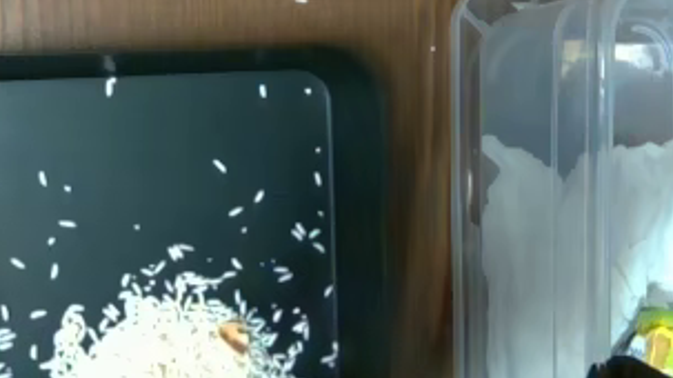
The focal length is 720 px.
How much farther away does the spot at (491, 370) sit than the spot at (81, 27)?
around 6.6 cm
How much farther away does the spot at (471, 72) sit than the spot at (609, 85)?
around 9.3 cm
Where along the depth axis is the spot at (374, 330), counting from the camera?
around 34.1 cm
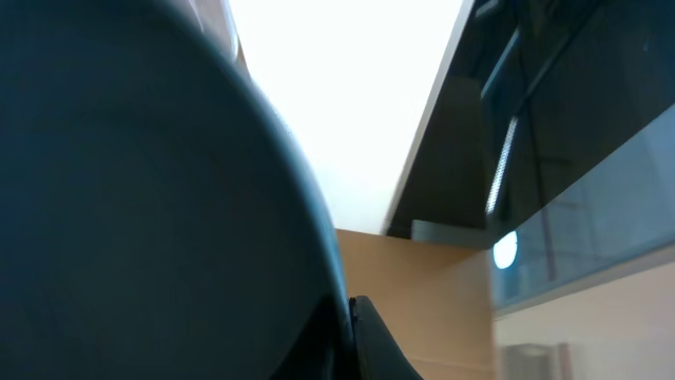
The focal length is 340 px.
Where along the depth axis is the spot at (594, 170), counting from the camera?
around 177.0 cm
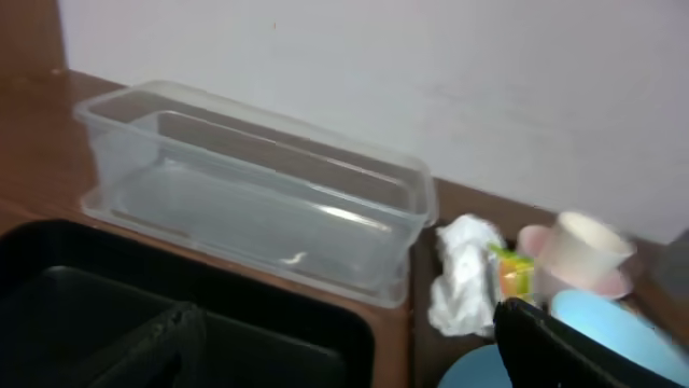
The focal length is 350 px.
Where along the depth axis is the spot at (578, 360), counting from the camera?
around 6.5 cm
